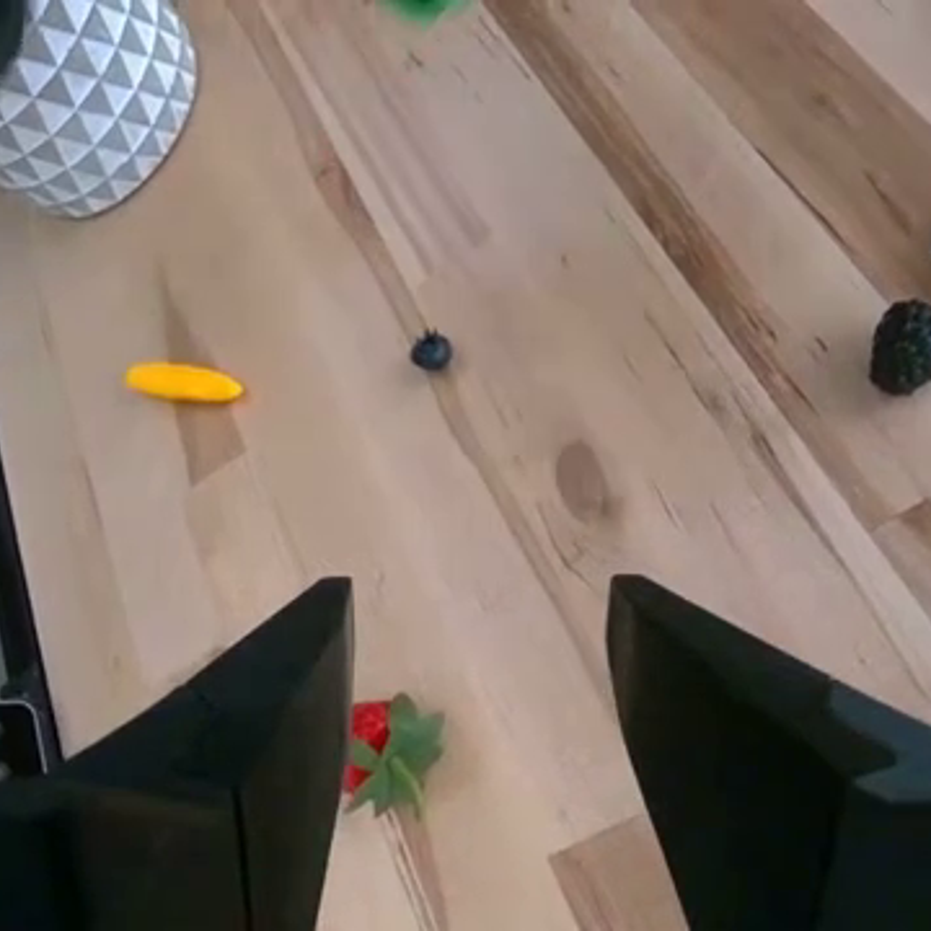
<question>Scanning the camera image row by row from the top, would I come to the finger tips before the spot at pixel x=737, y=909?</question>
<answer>yes</answer>
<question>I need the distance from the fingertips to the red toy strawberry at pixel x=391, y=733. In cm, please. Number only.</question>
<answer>17.3</answer>
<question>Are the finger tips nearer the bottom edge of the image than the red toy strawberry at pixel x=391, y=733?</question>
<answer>no</answer>
